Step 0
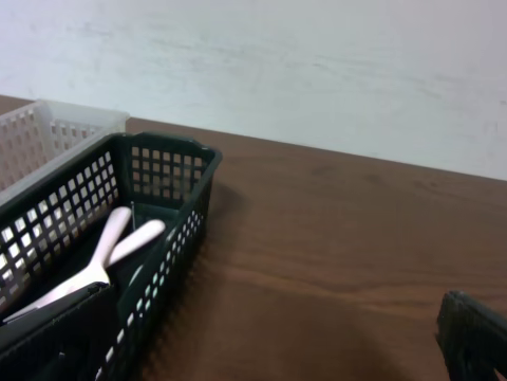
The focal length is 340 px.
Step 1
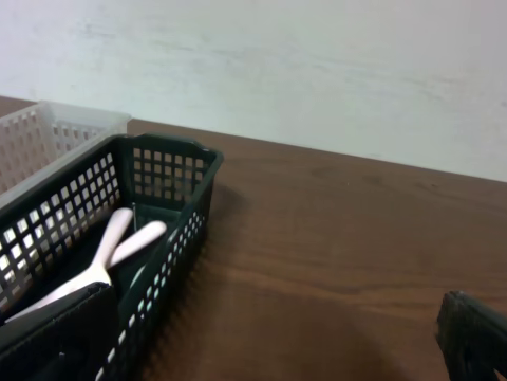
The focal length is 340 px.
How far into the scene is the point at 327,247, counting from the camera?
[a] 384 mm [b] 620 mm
[a] 384 mm
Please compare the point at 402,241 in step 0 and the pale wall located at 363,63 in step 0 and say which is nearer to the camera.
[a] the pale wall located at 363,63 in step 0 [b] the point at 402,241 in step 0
[b] the point at 402,241 in step 0
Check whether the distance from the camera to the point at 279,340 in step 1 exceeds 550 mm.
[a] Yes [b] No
[b] No
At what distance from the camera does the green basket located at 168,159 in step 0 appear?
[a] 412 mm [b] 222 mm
[a] 412 mm
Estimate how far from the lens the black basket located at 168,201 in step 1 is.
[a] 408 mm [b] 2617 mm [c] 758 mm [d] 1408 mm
[a] 408 mm
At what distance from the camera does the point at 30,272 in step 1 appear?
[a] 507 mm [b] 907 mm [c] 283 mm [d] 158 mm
[c] 283 mm
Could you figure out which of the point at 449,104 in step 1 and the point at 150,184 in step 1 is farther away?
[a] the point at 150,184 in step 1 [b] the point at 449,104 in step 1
[b] the point at 449,104 in step 1
